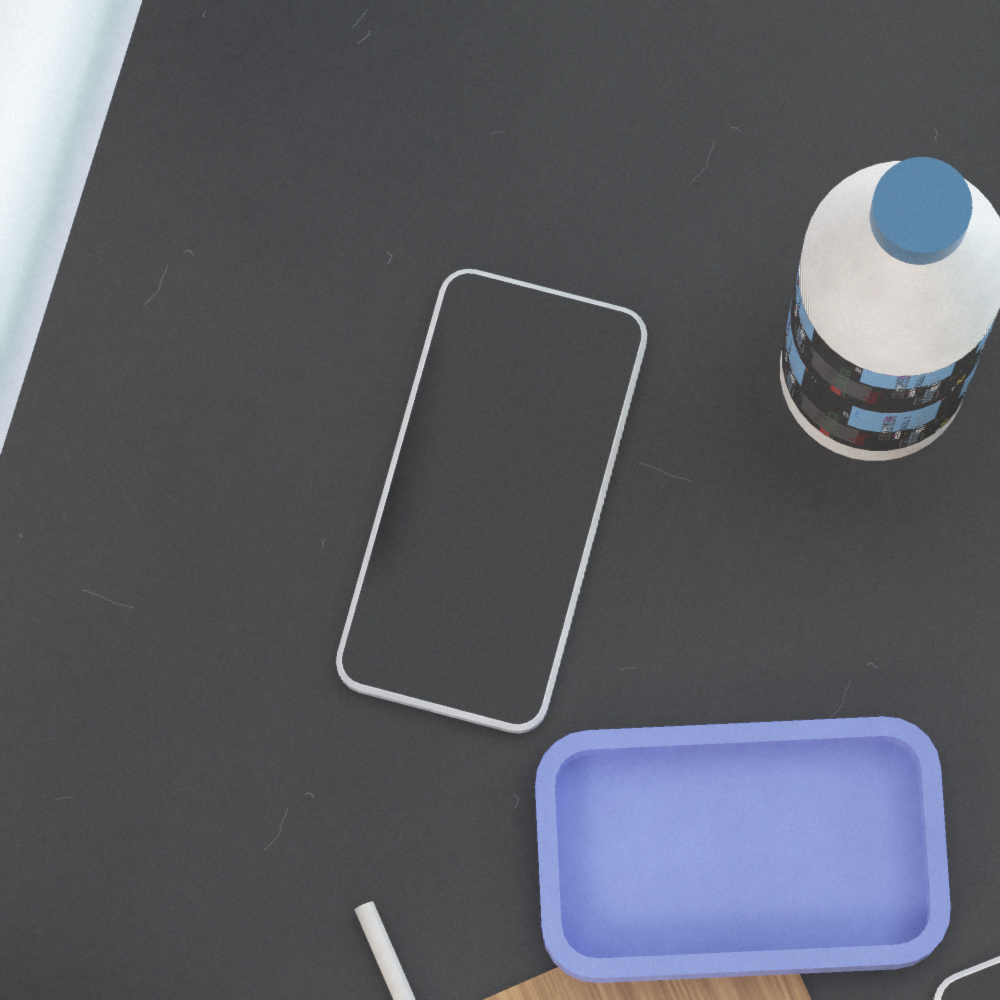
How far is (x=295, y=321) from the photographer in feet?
4.700

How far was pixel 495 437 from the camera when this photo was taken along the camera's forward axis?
1414mm

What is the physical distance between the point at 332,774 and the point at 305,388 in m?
0.135

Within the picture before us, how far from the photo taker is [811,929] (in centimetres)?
137.8

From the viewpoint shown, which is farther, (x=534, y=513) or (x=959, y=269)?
(x=534, y=513)

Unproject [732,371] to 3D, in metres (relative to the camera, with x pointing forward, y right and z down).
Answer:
(1.426, 0.081, -0.045)

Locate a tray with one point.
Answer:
(741, 849)

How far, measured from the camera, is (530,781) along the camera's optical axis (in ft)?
4.581

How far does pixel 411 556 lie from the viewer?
1405 mm

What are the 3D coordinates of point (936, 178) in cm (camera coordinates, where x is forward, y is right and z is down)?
(123.5, 13.1, -9.6)

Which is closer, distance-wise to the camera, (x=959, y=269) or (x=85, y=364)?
(x=959, y=269)

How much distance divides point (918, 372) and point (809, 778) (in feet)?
0.536

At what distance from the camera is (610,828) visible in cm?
138.7

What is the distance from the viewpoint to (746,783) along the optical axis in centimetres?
139.0

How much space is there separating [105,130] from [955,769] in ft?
1.217

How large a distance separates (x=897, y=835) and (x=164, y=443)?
0.936 ft

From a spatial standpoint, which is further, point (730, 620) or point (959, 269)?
point (730, 620)

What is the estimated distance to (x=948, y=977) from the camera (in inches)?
54.06
